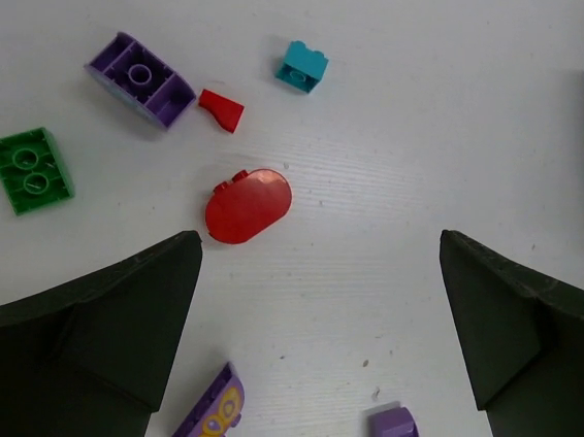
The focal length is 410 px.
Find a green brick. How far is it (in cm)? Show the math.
Location: (33, 170)
Opposite edges: (18, 134), (44, 207)
Apparent size = sqrt((44 - 18)**2 + (207 - 134)**2) = 77 px
Real size ~ 4.7 cm
Depth = focal length * real size / apparent size = 410 * 4.7 / 77 = 25.0 cm
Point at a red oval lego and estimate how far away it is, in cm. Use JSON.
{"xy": [249, 206], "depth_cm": 27.7}
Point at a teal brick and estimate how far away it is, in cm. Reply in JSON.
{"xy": [301, 65], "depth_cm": 30.0}
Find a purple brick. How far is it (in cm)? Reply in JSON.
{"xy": [139, 79], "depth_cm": 26.2}
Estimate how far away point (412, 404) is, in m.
0.340
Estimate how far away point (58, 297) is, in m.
0.087
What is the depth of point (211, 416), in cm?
25.6
